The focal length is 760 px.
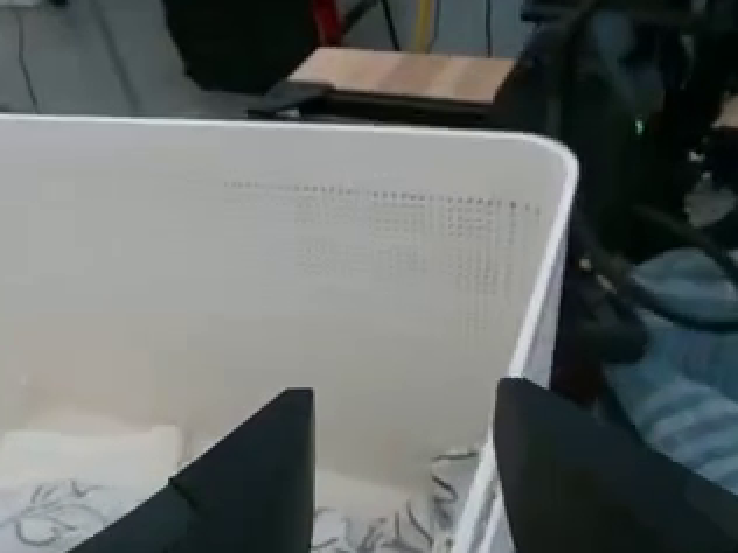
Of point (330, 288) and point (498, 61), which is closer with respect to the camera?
point (330, 288)

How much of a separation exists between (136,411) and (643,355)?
0.966ft

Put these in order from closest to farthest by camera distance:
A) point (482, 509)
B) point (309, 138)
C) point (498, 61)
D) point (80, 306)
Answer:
point (482, 509) < point (309, 138) < point (80, 306) < point (498, 61)

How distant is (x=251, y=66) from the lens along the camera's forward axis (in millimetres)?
2240

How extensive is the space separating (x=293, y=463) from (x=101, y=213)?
0.311 m

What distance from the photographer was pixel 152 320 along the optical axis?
39.8cm

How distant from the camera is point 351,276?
32.9cm

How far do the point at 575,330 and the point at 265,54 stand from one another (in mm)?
1999

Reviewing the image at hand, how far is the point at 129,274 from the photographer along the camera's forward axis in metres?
0.381

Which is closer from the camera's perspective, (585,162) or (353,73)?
(585,162)

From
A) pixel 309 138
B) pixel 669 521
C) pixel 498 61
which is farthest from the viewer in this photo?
pixel 498 61

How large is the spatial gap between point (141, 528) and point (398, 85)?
2.354ft

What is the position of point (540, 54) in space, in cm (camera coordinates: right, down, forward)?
(6.7, -8.7, 30.0)

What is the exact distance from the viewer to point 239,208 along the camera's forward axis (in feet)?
1.075

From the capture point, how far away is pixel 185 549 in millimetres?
60

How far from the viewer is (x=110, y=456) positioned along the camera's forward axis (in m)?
0.452

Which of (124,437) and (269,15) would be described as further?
(269,15)

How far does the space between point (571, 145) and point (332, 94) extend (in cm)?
45.7

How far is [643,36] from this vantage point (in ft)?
1.045

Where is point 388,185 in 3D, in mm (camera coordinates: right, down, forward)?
(7, -35, 295)

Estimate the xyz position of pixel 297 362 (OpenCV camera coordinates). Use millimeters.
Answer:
(-36, 43, 379)

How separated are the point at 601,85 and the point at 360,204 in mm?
104

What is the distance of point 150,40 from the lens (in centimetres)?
278.8
